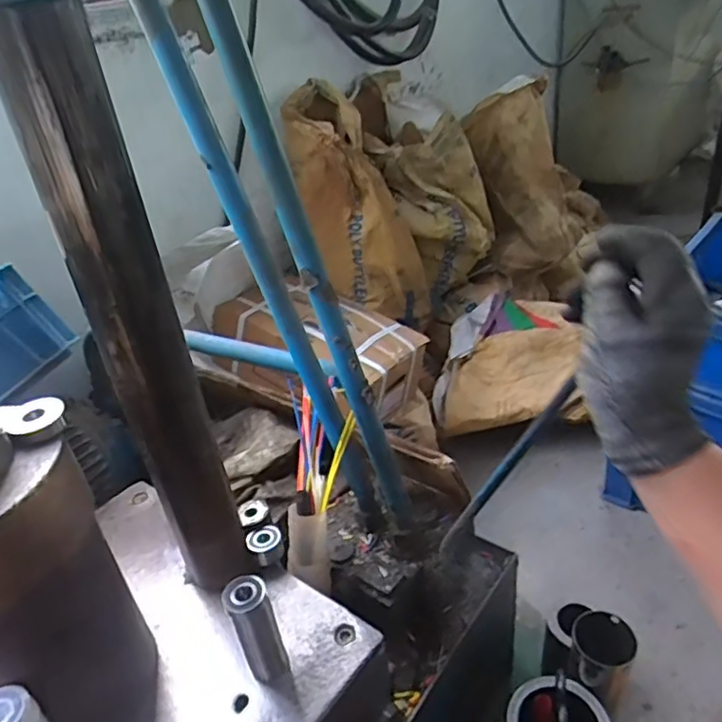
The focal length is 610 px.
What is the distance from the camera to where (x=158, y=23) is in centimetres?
51.8

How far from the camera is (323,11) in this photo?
4.416ft

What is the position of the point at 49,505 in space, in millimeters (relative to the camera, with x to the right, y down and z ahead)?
(-205, 96, 404)

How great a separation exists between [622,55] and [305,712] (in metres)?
2.542

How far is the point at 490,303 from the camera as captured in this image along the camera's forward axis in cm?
156.3

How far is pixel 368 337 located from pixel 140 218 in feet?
2.513

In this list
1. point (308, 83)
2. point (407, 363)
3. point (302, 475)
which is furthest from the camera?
point (308, 83)

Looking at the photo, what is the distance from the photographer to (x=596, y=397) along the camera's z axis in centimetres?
38.7

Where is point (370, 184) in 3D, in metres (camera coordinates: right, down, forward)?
(0.022, -0.380, 1.322)

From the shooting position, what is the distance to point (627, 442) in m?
0.380

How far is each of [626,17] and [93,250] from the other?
246.4cm

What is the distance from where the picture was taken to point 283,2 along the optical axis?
1228 millimetres

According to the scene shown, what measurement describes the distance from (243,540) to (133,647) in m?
0.141

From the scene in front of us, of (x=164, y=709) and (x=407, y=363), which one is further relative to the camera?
(x=407, y=363)

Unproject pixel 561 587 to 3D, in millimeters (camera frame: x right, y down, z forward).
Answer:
(383, 432, 1167)

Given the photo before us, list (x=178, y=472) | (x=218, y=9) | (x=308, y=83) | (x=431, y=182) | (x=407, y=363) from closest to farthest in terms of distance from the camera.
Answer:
(x=218, y=9) → (x=178, y=472) → (x=407, y=363) → (x=308, y=83) → (x=431, y=182)

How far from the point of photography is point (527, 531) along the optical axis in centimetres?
122.5

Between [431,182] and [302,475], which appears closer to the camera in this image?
[302,475]

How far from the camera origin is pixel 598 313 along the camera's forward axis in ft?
1.244

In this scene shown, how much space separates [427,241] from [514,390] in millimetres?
439

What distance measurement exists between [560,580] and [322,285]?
0.879 meters

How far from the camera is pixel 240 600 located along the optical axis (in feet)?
1.602

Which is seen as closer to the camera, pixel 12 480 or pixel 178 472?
pixel 12 480
